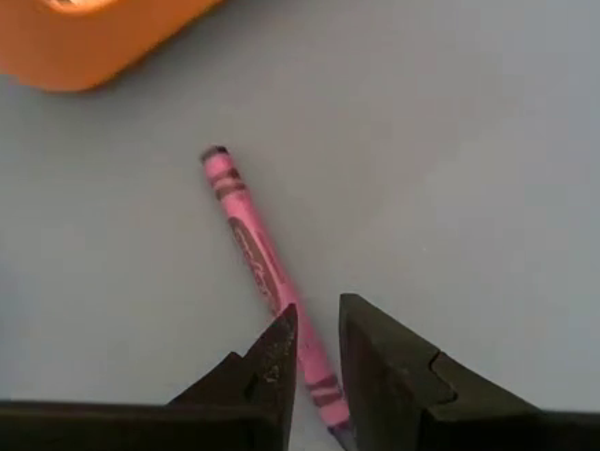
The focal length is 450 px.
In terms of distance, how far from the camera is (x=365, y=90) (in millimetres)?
140

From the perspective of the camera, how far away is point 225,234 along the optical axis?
127 millimetres

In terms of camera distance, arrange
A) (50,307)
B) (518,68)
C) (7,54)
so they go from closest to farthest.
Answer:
(7,54) < (50,307) < (518,68)

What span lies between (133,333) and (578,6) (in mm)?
172

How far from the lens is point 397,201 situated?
0.439 feet

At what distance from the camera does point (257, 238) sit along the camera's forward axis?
123 mm

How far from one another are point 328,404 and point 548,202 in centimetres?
8.8

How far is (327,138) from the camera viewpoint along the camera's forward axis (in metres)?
0.136

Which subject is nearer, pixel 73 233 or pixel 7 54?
pixel 7 54

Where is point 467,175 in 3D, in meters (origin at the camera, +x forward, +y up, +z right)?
(0.137, 0.015, 0.050)

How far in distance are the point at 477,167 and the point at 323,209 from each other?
0.048 meters

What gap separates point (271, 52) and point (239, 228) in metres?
0.057

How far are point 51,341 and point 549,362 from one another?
14.0 cm

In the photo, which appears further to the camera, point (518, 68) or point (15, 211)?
point (518, 68)

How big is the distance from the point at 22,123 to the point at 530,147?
15.4cm

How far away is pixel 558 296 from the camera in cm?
13.3

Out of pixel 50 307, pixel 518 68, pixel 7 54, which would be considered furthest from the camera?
pixel 518 68

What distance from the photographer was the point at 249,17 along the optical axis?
0.461 feet

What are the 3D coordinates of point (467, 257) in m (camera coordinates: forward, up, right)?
(0.133, -0.009, 0.048)

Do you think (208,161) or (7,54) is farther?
(208,161)

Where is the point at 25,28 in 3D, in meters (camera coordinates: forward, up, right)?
(0.088, 0.041, -0.057)

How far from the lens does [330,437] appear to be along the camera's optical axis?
4.72 inches

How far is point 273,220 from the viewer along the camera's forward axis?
0.129 m
